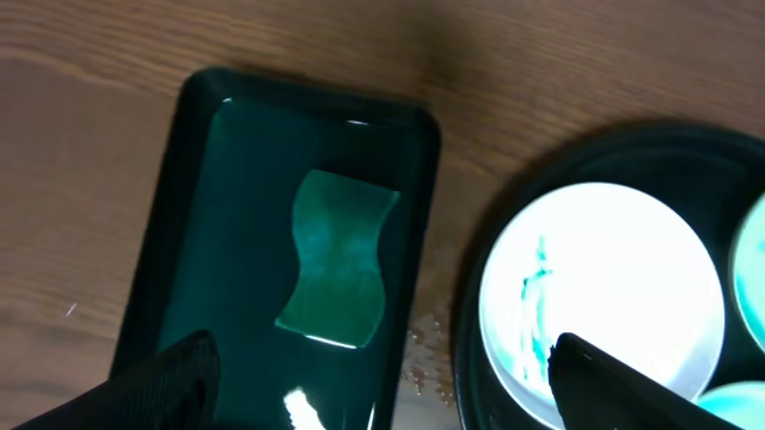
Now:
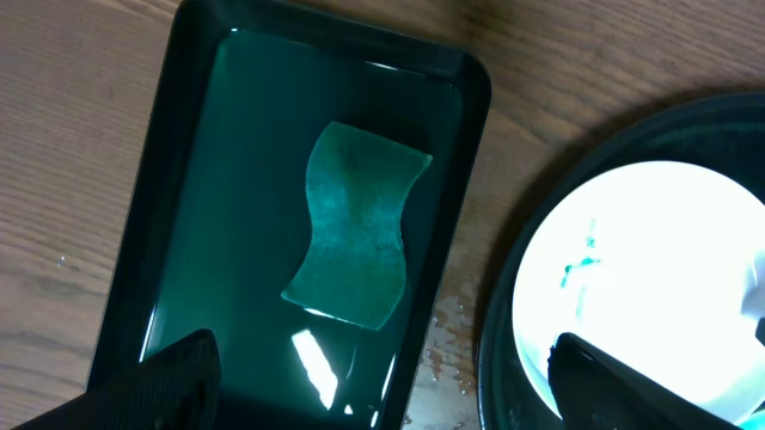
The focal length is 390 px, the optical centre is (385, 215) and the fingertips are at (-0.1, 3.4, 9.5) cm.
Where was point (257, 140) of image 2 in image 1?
[248, 189]
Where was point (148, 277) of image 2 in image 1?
[154, 314]
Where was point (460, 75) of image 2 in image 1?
[415, 125]
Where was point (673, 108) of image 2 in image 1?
[593, 140]
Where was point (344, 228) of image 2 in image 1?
[328, 259]
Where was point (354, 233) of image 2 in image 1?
[337, 263]
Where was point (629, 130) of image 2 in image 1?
[560, 160]
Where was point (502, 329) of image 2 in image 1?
[474, 340]
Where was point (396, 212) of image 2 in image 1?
[371, 242]
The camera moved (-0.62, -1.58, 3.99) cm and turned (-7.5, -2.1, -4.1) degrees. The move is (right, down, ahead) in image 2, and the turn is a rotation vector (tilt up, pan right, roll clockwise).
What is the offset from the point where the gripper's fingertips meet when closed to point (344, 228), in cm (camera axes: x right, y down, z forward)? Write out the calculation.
Match in image 1: (328, 259)
Lens distortion: small
With the camera's turn undone = (328, 259) rotated by (7.5, 2.1, 4.1) degrees = (342, 204)
Parallax in y = 204 - 228 = -24 px
Pixels from centre = 204 - 215 = -11 px
Depth = (focal length · move down - pixels from centre · move ahead) / parallax = (390 · (-1.58) - (-11) · 3.99) / (-24) = (-616.2 - (-43.89)) / (-24) = -572.31 / (-24) = 23.8 cm
Right of the camera = (x - centre x) · depth / focal length = (344 - 385) · 23.8 / 390 = -2.5 cm
Down from the camera = (y - centre y) · depth / focal length = (228 - 215) · 23.8 / 390 = 0.8 cm
Offset = (right, down, depth) - fingertips = (-2.5, 0.8, 23.8) - (-0.1, 3.4, 9.5) = (-2.4, -2.6, 14.3) cm
Between the fingers? no
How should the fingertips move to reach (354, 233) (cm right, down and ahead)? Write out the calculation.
Match in image 1: (337, 263)
Lens distortion: small
With the camera's turn undone = (337, 263) rotated by (7.5, 2.1, 4.1) degrees = (350, 209)
Parallax in y = 209 - 233 = -24 px
Pixels from centre = 209 - 215 = -6 px
Depth = (focal length · move down - pixels from centre · move ahead) / parallax = (390 · (-1.58) - (-6) · 3.99) / (-24) = (-616.2 - (-23.94)) / (-24) = -592.26 / (-24) = 24.7 cm
Right of the camera = (x - centre x) · depth / focal length = (354 - 385) · 24.7 / 390 = -2.0 cm
Down from the camera = (y - centre y) · depth / focal length = (233 - 215) · 24.7 / 390 = 1.1 cm
Offset = (right, down, depth) - fingertips = (-2.0, 1.1, 24.7) - (-0.1, 3.4, 9.5) = (-1.9, -2.3, 15.2) cm
Between the fingers? no
